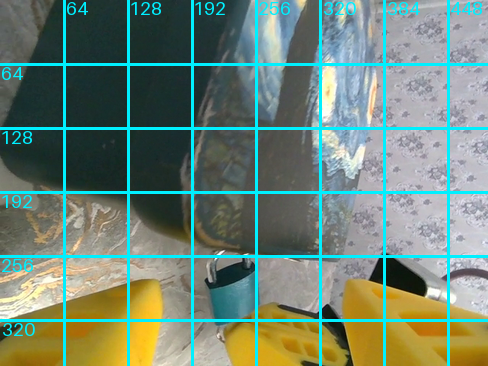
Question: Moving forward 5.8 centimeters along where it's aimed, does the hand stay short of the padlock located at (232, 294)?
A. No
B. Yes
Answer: A. No

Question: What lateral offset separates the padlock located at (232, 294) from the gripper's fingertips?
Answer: Left 0.8 centimeters.

